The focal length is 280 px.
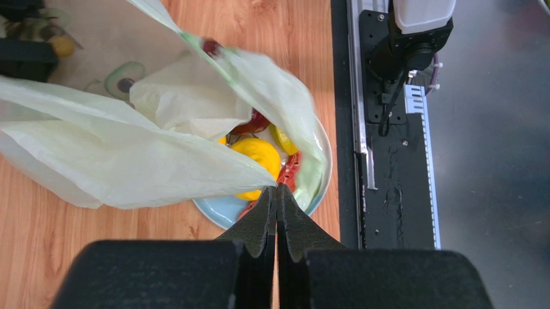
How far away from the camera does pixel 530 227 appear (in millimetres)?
478

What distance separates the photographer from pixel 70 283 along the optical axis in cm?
3.1

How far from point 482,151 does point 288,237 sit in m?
0.534

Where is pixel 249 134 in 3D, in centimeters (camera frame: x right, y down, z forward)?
(-3.8, -2.9, 35.6)

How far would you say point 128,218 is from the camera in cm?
34.6

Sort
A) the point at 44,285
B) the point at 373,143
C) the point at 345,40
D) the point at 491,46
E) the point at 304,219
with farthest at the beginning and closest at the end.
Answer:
the point at 491,46, the point at 345,40, the point at 373,143, the point at 44,285, the point at 304,219

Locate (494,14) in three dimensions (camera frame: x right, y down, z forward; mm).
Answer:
(427, -282, 546)

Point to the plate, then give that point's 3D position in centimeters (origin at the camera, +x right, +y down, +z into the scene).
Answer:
(217, 209), at (-8.0, 6.8, 36.4)

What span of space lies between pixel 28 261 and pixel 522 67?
84.5 centimetres

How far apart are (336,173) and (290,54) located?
198 millimetres

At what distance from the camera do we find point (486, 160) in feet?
1.577

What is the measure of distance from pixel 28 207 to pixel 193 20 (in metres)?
0.322

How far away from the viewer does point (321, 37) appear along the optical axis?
45.5 cm

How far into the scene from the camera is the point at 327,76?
44.5cm

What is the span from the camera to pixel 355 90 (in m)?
0.451

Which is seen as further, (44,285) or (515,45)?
(515,45)

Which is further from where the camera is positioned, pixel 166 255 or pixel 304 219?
pixel 304 219

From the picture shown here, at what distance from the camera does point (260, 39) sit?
1.407ft
